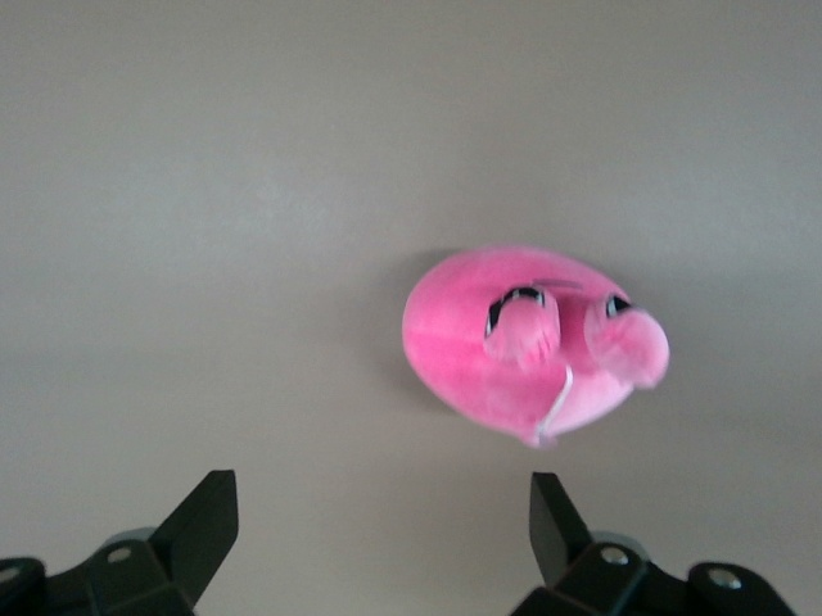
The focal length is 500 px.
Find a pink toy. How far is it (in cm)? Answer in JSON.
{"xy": [520, 334], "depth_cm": 28.5}
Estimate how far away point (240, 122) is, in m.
0.43
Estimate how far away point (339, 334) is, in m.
0.46
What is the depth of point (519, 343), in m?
0.28
